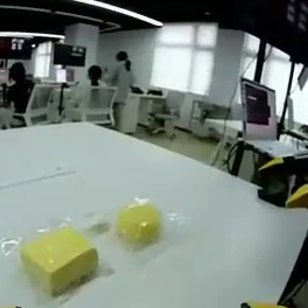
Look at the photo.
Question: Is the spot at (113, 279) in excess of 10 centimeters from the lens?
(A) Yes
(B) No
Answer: A

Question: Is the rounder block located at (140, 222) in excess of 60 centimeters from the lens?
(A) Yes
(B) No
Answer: B

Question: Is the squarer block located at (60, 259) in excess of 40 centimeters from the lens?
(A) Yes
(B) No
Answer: B

